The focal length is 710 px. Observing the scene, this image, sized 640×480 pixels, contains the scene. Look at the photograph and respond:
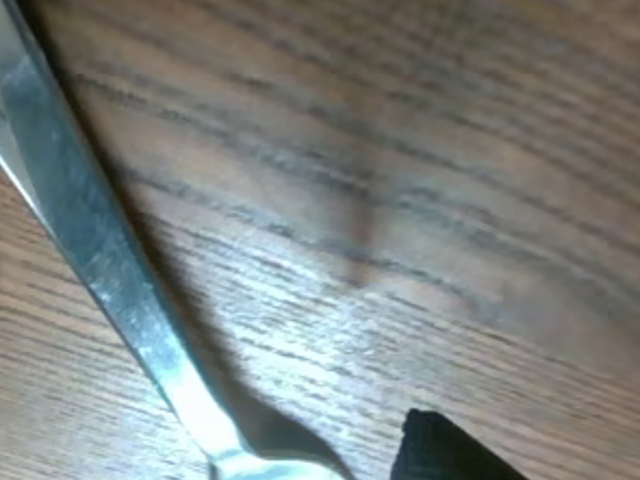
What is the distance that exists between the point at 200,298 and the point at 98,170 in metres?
0.028

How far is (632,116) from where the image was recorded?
107 millimetres

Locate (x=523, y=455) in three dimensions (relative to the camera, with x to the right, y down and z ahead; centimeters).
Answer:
(3.6, 3.9, 14.2)

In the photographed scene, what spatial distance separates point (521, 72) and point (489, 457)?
5.0cm

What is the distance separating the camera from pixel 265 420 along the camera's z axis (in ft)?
0.419

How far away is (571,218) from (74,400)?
0.086 meters

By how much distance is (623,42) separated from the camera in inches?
3.98

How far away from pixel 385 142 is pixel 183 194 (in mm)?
30

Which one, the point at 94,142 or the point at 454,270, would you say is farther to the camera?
the point at 454,270

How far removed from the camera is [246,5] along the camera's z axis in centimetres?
8.9

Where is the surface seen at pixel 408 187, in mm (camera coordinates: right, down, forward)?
(13, -8, 107)

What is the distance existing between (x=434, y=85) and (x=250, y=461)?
7.3 centimetres

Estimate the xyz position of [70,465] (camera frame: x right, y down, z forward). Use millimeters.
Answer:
(-46, 42, 127)

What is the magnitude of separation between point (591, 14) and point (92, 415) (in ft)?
0.326

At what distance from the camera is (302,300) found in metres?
0.115

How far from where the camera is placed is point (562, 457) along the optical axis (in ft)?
0.471

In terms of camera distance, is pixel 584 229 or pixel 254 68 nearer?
pixel 254 68

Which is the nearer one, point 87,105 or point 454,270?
point 87,105

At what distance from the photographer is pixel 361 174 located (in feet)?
0.344

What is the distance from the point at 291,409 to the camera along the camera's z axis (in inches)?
5.01

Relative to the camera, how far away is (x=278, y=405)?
0.414 ft
